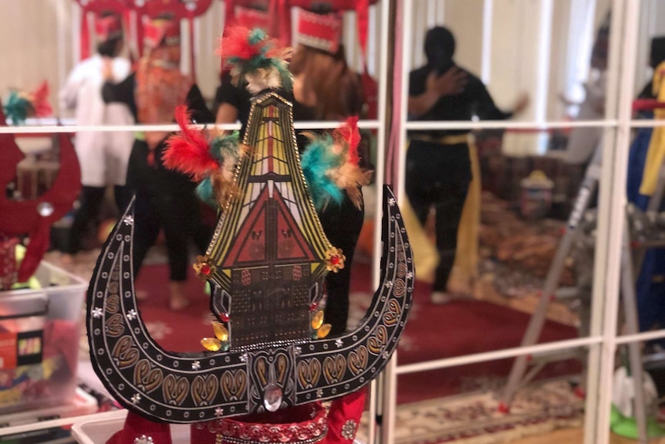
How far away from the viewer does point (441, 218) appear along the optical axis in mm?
2352

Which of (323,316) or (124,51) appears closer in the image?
(323,316)

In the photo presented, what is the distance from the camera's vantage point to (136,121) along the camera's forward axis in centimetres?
289

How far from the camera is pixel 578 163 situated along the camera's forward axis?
268cm

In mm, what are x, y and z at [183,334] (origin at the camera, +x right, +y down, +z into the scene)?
(-503, 382, 2480)

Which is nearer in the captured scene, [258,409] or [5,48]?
[258,409]

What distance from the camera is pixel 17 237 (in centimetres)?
155

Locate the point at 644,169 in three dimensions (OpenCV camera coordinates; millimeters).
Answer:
(923, -155, 2164)

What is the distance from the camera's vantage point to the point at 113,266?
0.94 meters

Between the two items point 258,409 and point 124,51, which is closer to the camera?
point 258,409

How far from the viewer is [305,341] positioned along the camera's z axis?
1074 mm

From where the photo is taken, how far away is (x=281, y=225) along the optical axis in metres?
1.04

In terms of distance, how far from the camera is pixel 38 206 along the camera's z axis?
1.51 m

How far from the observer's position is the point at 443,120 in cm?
226

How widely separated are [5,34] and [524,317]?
2579 mm

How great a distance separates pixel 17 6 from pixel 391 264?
2.85 meters

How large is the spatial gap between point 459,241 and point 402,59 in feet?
4.45

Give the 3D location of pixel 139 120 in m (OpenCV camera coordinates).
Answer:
(-0.76, -0.40, 2.87)

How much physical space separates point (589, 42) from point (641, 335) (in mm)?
1397

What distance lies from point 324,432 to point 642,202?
4.87 feet

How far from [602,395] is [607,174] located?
596 mm

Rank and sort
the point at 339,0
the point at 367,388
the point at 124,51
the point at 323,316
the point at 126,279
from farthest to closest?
1. the point at 124,51
2. the point at 339,0
3. the point at 367,388
4. the point at 323,316
5. the point at 126,279

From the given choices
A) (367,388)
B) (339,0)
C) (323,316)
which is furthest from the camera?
(339,0)
